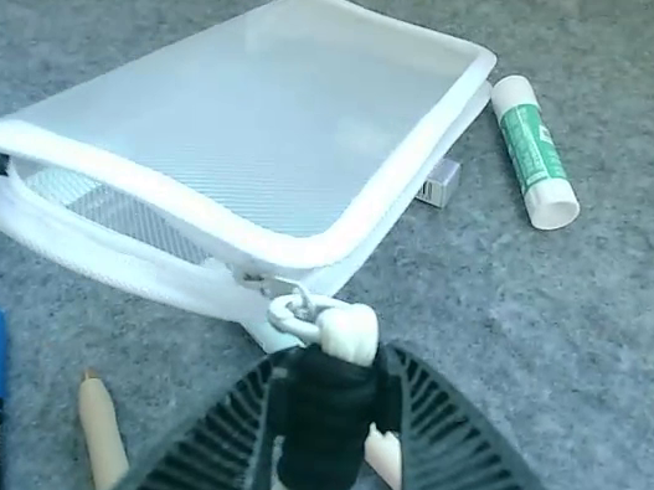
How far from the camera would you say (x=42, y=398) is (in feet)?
0.699

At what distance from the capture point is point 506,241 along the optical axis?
231 millimetres

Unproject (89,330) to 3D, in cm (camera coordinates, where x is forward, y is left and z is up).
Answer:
(22.8, 9.3, -3.4)

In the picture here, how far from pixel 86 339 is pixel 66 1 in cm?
26.3

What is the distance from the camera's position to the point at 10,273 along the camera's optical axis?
9.79 inches

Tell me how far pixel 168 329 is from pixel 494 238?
0.138 m

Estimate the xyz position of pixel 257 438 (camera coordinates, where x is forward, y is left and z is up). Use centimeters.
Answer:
(9.7, 1.2, -3.3)

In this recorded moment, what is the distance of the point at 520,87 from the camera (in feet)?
0.856

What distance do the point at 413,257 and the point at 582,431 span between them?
9.0 cm

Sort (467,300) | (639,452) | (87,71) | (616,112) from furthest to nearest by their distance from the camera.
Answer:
(87,71)
(616,112)
(467,300)
(639,452)

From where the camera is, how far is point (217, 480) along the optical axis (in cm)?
8.7

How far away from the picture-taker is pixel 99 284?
0.791 feet

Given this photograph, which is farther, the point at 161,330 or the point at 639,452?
the point at 161,330

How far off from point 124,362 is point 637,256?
0.676 feet

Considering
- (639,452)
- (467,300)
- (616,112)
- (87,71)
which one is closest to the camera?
(639,452)

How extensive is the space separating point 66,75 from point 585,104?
11.22 inches

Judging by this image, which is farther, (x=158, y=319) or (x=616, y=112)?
(x=616, y=112)

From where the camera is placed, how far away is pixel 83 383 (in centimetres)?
20.7

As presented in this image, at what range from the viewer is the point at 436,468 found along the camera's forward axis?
0.087 m

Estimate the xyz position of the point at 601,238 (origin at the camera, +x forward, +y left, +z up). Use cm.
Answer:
(22.7, -11.5, 0.3)

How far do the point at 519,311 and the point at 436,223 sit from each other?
0.053 meters

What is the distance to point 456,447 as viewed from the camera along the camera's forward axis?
0.296 feet
